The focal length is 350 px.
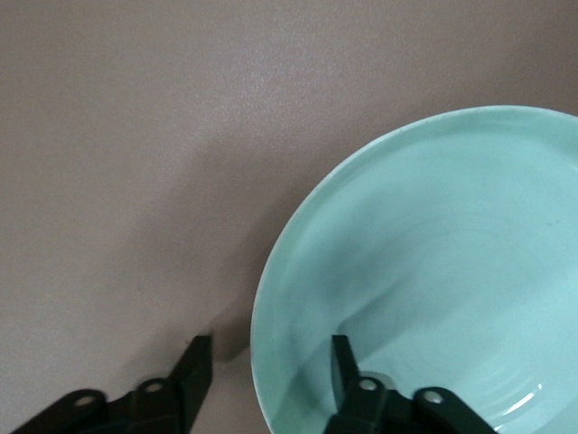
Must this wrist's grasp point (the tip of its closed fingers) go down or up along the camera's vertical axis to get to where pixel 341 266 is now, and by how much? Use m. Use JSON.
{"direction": "up", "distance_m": 0.045}

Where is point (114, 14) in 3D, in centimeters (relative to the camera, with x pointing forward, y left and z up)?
(12.8, 6.6, 7.6)

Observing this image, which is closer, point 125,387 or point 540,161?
point 540,161

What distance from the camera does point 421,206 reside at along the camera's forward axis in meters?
0.14

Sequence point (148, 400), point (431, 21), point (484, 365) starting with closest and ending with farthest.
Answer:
1. point (148, 400)
2. point (431, 21)
3. point (484, 365)

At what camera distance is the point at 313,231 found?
0.13 metres

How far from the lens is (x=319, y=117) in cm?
13.5

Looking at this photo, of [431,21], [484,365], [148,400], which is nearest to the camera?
[148,400]

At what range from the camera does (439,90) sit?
133 millimetres

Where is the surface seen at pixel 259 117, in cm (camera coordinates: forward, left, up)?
(13.5, 1.2, 4.0)

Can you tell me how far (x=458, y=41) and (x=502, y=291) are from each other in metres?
0.10

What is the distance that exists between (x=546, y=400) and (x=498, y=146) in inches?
4.38

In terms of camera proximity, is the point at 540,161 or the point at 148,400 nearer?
the point at 148,400

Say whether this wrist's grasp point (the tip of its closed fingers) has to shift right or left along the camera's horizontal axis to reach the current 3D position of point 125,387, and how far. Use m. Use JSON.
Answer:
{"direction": "left", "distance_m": 0.064}

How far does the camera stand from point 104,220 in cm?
14.2

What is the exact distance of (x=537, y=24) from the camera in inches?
5.09

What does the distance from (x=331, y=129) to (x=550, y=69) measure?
0.09 m

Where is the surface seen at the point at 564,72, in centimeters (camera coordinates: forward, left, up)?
(13.2, -10.3, 5.6)

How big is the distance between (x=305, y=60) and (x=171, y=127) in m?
0.06

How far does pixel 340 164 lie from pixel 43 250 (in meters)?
0.13

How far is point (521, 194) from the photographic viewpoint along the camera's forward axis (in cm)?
13.8

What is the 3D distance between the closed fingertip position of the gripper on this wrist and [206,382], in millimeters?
31

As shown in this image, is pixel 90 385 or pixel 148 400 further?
pixel 90 385

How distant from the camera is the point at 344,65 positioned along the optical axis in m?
0.13

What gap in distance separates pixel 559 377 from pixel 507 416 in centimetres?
2.8

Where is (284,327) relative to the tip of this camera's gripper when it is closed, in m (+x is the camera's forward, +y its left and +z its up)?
(-0.026, -0.007, 0.020)

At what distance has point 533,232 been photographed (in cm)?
14.1
